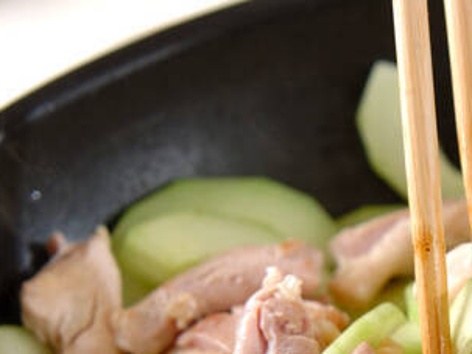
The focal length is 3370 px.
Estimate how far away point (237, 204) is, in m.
0.766
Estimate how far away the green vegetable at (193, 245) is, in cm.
80.5
